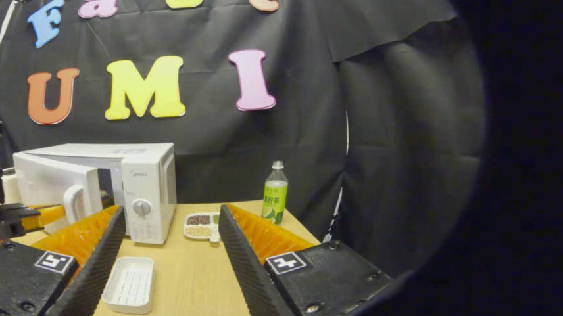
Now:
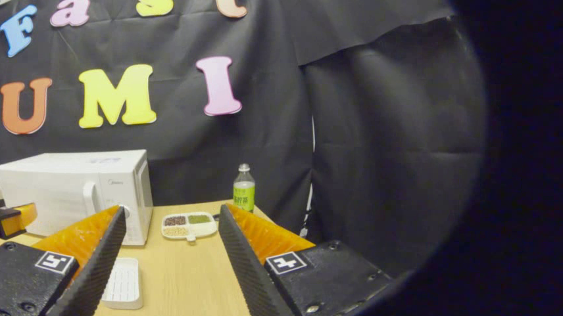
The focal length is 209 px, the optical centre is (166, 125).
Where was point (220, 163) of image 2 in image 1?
[252, 161]
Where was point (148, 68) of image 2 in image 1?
[179, 60]
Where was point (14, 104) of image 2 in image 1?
[40, 94]
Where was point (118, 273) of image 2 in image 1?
[129, 273]
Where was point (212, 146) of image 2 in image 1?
[243, 143]
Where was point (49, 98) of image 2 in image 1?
[76, 88]
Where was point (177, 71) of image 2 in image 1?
[209, 63]
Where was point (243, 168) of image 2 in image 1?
[277, 165]
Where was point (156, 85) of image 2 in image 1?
[186, 77]
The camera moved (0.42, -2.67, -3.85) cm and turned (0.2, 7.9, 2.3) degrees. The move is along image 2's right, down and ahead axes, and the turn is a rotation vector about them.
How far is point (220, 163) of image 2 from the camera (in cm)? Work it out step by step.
Match in image 1: (252, 161)
Lens distortion: too large to triangulate
Estimated depth ≈ 84.5 cm
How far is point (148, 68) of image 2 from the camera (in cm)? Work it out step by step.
Match in image 1: (179, 60)
Lens distortion: too large to triangulate
Estimated depth ≈ 90.0 cm
